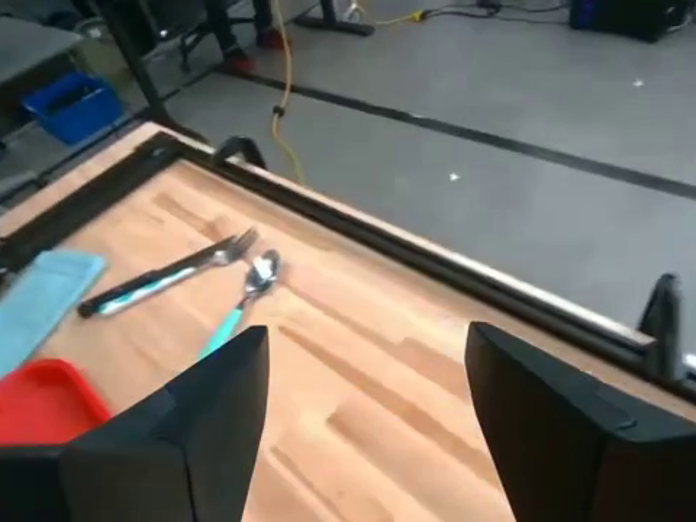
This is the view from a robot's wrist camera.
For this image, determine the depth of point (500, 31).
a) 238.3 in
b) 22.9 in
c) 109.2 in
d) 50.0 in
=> c
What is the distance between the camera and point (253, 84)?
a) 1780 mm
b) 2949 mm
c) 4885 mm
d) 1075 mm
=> b
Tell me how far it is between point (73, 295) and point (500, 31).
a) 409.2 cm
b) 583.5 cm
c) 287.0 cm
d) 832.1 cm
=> c
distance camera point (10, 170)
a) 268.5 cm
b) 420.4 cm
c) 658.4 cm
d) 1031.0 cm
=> a
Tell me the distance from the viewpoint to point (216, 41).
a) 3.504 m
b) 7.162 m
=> a
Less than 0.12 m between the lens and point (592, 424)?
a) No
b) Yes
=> b
